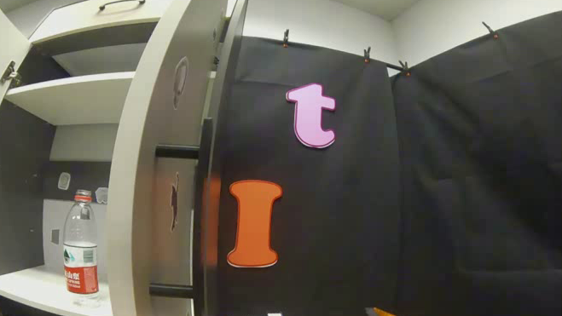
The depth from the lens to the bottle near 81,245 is 13.6 inches.
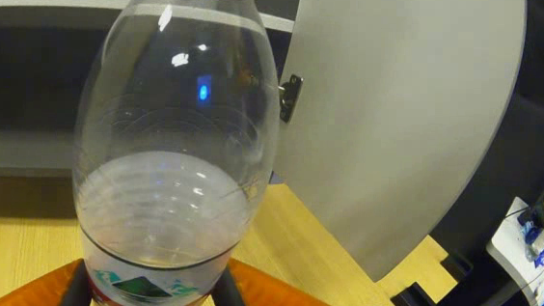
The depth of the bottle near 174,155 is 2.7 inches.
